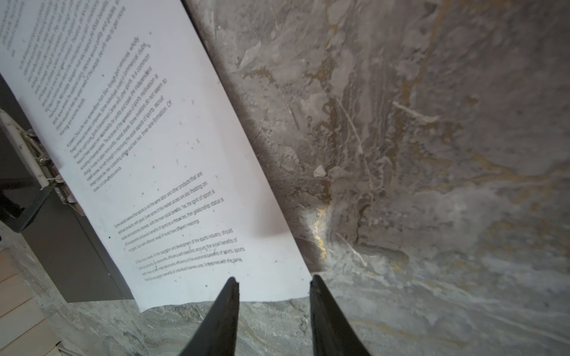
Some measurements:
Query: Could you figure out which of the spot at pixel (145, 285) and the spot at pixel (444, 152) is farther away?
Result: the spot at pixel (145, 285)
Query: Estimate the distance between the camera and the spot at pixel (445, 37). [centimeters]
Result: Somewhere near 7.0cm.
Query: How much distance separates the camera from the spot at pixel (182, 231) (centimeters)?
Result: The spot at pixel (182, 231) sits about 15.5cm away.
